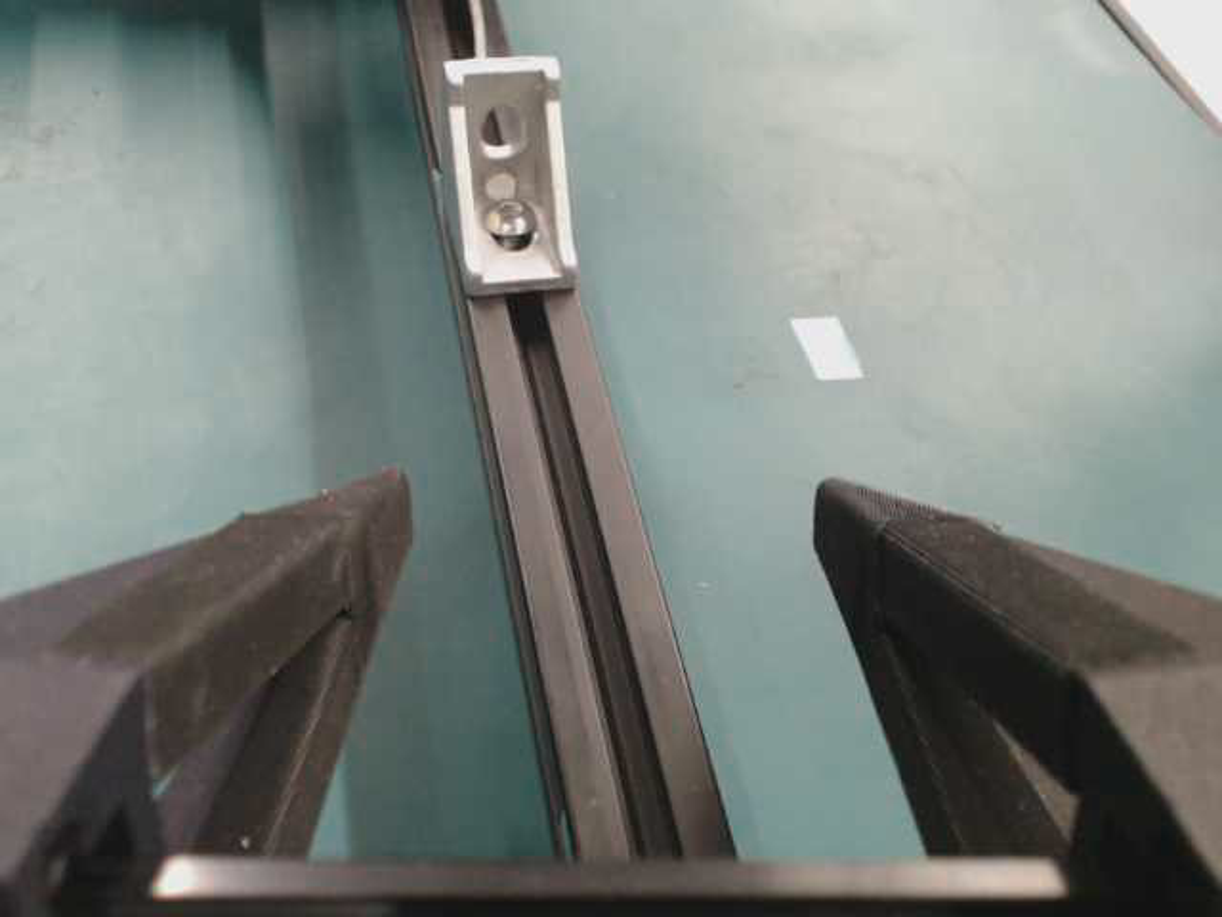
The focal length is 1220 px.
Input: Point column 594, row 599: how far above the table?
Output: 1.3 inches.
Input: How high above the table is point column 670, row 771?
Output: 1.4 inches.
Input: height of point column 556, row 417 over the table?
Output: 1.3 inches.
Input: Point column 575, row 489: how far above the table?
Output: 1.3 inches.
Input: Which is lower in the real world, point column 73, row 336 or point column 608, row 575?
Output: Point column 73, row 336.
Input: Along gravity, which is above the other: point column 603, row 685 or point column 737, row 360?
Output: Point column 603, row 685.
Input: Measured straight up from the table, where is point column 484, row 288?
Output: 1.5 inches.
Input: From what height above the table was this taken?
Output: 6.9 inches.
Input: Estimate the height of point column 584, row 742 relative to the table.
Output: 1.3 inches.
